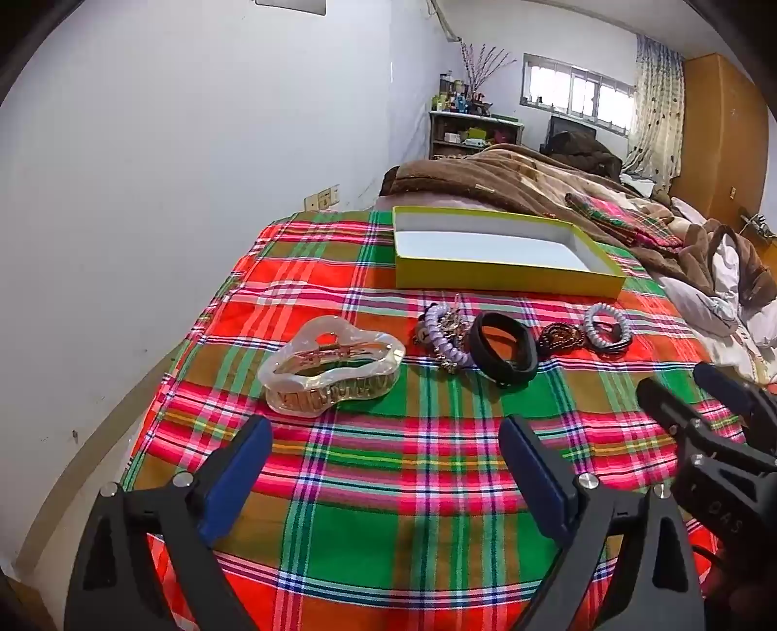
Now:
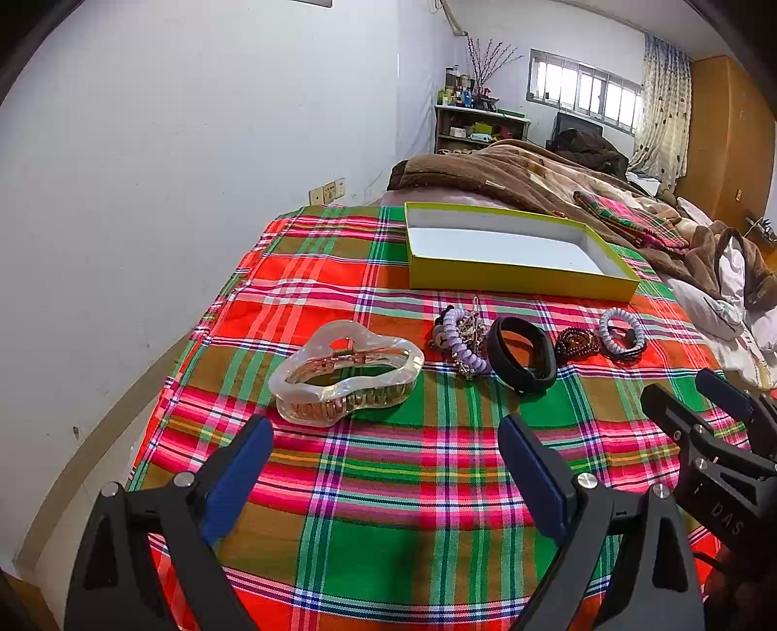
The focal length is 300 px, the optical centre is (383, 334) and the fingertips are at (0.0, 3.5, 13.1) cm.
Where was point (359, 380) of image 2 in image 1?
[342, 371]
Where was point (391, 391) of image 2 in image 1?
[372, 383]
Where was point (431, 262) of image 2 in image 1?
[416, 262]
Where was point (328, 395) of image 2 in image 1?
[312, 385]
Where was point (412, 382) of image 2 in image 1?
[393, 373]
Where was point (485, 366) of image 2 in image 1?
[467, 359]
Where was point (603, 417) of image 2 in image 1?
[586, 408]
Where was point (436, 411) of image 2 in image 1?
[418, 403]
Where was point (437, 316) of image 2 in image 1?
[421, 313]
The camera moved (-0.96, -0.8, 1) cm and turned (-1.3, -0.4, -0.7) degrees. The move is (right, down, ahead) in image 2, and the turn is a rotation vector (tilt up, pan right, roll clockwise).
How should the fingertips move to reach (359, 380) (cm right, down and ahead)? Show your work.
Same point in image 1: (342, 371)
Lens distortion: small
Without the rotation = (342, 371) rotated by (1.3, 0.4, 0.7) degrees = (344, 364)
Shift in y = 364 - 380 = -16 px
Pixels from centre = 364 - 334 = 30 px
Depth = (focal length * move down - pixels from centre * move ahead) / shift = (300 * (-0.8) - 30 * 1) / (-16) = (-240 - 30) / (-16) = -270 / (-16) = 16.9 cm
Right of the camera = (x - centre x) * depth / focal length = (359 - 383) * 16.9 / 300 = -1.4 cm
Down from the camera = (y - centre y) * depth / focal length = (380 - 334) * 16.9 / 300 = 2.6 cm
Offset = (right, down, depth) - fingertips = (-1.4, 2.6, 16.9) - (0.0, 3.5, 13.1) = (-1.4, -0.9, 3.8) cm
Between the fingers? no
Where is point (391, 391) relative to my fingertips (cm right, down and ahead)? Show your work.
Same point in image 1: (372, 383)
Lens distortion: small
Without the rotation = (372, 383) rotated by (1.3, 0.4, 0.7) degrees = (374, 376)
Shift in x = 374 - 391 = -17 px
Pixels from centre = 374 - 383 = -9 px
Depth = (focal length * move right - pixels from centre * move ahead) / shift = (300 * (-0.96) - (-9) * 1) / (-17) = (-288 - (-9)) / (-17) = -279 / (-17) = 16.4 cm
Right of the camera = (x - centre x) * depth / focal length = (391 - 383) * 16.4 / 300 = 0.4 cm
Down from the camera = (y - centre y) * depth / focal length = (391 - 334) * 16.4 / 300 = 3.1 cm
Offset = (right, down, depth) - fingertips = (0.4, 3.1, 16.4) - (0.0, 3.5, 13.1) = (0.4, -0.4, 3.3) cm
Between the fingers? no
